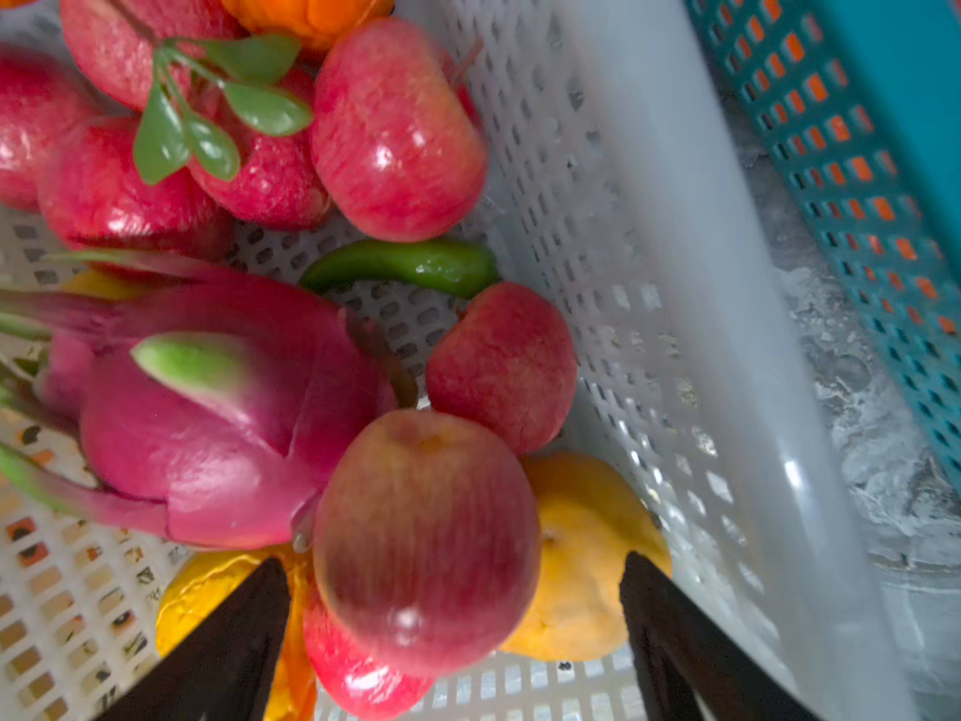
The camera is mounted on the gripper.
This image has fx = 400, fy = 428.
Would turning the camera left reduce the error in centring the magenta dragon fruit at x=217, y=384?
Answer:
Yes
Placing a thin print of this photo face down on a lightbox and looking down through the paper, which side would the teal basket at x=862, y=101 appear on: left or right?
Answer:
Left
